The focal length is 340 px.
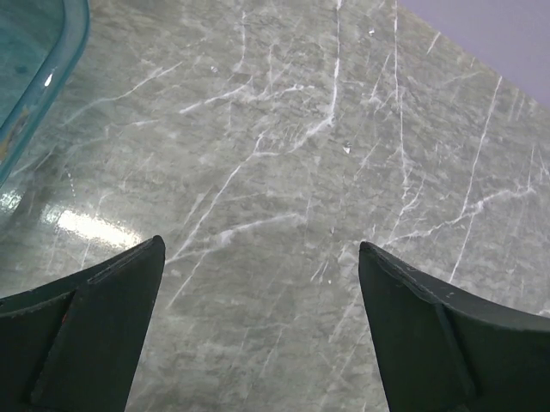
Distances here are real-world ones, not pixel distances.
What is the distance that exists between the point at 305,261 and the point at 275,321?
0.067 m

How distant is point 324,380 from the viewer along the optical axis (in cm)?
32.6

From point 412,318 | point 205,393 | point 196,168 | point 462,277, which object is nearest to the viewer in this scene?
point 412,318

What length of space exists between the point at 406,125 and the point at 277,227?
0.248 m

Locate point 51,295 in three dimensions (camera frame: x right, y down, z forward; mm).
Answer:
(-56, 22, 84)

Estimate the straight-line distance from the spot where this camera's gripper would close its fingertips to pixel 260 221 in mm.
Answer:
189

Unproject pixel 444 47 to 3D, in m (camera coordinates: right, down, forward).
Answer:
(0.276, -0.260, 0.537)

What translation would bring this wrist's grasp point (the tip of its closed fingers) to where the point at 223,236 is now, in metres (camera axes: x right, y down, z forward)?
(-0.041, 0.009, 0.170)

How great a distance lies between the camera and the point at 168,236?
0.299 meters

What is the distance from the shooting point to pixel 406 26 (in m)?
0.509

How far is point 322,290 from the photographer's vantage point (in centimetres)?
34.8

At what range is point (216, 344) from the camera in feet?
0.965

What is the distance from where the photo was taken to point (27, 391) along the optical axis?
71 mm

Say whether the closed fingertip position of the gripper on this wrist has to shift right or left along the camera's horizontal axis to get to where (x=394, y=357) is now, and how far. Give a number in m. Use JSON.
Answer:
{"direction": "right", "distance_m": 0.044}

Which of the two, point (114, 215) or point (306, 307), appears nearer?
point (114, 215)

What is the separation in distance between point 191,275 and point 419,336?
0.240m

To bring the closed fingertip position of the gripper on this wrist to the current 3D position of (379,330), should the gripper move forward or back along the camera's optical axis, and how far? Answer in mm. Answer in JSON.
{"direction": "back", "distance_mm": 28}

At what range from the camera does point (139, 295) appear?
0.403 feet

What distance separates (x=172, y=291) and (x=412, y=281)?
0.236m

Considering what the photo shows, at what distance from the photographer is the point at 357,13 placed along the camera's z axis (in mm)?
471

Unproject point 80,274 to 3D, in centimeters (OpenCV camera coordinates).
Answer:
(-5.8, 2.0, 10.1)

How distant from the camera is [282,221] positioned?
348 mm

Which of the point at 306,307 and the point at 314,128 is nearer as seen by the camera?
the point at 306,307

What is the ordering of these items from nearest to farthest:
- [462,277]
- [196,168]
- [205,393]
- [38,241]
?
[38,241], [205,393], [196,168], [462,277]

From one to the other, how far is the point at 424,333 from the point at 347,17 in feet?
1.577

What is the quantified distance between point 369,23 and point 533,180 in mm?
375

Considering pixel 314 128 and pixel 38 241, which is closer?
pixel 38 241
